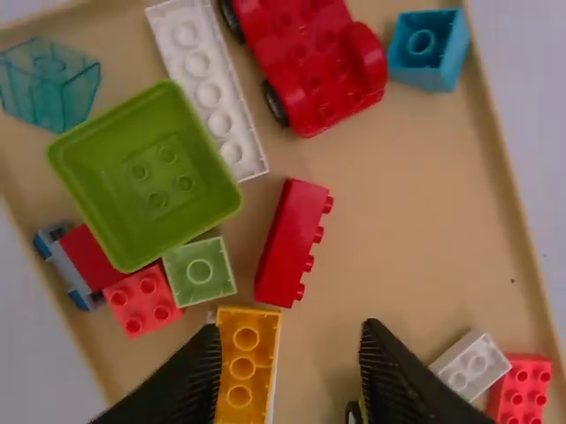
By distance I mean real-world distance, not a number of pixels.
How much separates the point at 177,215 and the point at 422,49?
0.16 m

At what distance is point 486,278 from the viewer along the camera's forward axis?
224mm

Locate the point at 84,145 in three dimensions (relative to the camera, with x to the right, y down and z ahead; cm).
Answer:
(-9.3, -3.2, 15.4)

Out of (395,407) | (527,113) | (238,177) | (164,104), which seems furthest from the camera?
(527,113)

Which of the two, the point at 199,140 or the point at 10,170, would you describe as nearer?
the point at 199,140

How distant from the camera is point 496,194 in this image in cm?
21.7

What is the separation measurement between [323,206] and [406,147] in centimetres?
7.1

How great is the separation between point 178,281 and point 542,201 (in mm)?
231

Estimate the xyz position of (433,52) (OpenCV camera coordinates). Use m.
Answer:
(0.075, -0.085, 0.179)

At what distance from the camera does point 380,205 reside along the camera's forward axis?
210mm

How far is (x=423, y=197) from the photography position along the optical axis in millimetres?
212

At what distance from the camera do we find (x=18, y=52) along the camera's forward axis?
17.5 cm

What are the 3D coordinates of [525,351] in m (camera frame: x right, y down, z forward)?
(0.161, 0.093, 0.234)

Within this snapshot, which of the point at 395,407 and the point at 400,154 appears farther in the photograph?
the point at 400,154

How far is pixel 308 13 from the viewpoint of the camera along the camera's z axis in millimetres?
166

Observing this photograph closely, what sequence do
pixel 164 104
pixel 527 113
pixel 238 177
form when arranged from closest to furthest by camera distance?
1. pixel 164 104
2. pixel 238 177
3. pixel 527 113

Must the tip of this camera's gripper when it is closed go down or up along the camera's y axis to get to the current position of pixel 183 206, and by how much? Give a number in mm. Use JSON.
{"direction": "up", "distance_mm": 39}

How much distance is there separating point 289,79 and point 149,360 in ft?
0.60

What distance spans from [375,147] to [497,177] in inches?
3.21

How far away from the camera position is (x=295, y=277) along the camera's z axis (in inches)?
7.04

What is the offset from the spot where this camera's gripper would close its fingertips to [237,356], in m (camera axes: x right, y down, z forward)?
(-0.029, 0.040, 0.087)

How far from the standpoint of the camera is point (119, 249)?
0.520 feet

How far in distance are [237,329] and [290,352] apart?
0.183 ft

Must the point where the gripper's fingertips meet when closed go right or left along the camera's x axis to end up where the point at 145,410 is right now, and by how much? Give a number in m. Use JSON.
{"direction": "left", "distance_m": 0.023}

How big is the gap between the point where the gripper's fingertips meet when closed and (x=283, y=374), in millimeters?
143

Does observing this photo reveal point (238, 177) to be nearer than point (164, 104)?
No

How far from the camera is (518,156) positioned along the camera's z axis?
216mm
